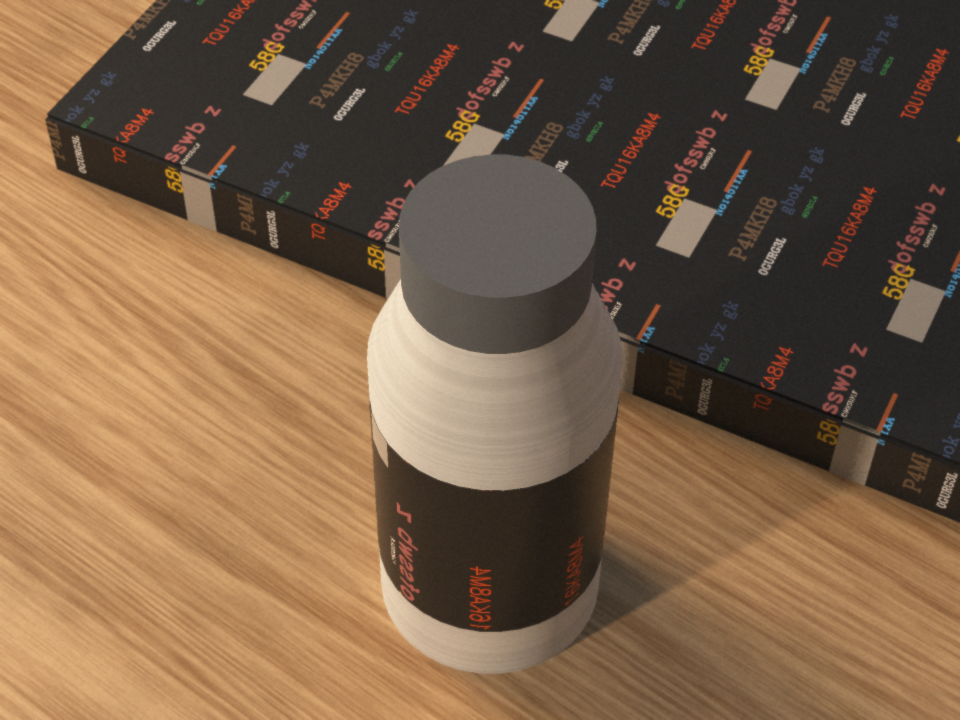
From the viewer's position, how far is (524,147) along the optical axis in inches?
16.01

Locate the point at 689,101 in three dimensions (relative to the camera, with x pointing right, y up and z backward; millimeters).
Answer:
(48, 59, -416)

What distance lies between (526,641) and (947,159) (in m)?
0.15

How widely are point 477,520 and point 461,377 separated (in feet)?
0.10

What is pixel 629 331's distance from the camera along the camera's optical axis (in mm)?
373

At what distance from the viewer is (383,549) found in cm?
33.3

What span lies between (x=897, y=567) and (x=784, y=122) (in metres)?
0.11

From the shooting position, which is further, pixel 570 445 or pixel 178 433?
pixel 178 433

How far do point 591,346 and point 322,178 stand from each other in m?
0.13

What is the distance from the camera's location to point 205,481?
1.209ft

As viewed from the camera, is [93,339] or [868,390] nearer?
[868,390]

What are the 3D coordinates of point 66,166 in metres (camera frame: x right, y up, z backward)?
(-0.095, 0.045, -0.422)

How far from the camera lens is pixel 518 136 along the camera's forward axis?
0.41 meters

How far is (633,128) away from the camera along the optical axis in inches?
16.17

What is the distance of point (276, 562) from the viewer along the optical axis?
0.36 metres

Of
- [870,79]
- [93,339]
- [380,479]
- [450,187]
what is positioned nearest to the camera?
[450,187]

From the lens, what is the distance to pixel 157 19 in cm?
43.3
